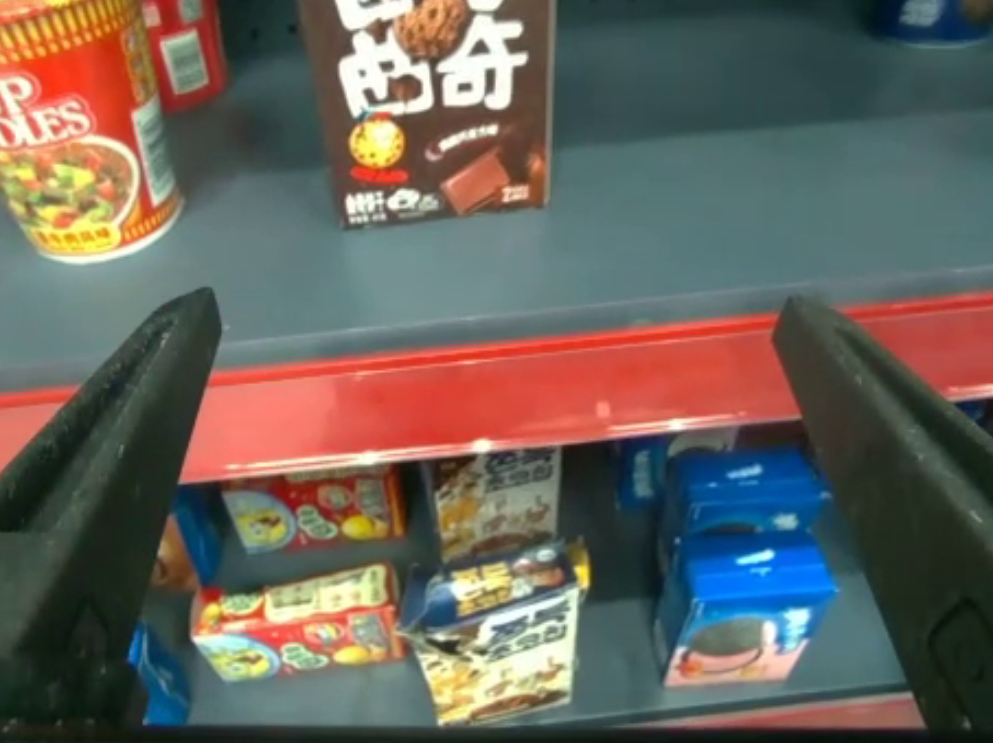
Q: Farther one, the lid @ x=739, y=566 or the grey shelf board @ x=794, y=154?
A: From the camera's viewpoint, the farther of the lid @ x=739, y=566 and the grey shelf board @ x=794, y=154 is the lid.
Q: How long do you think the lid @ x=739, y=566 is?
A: The maximum extent of the lid @ x=739, y=566 is roughly 0.084 meters.
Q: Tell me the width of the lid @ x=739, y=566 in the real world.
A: The lid @ x=739, y=566 has a width of 0.038 meters.
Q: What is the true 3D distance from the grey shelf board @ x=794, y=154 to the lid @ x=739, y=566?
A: The Euclidean distance from the grey shelf board @ x=794, y=154 to the lid @ x=739, y=566 measures 0.256 meters.
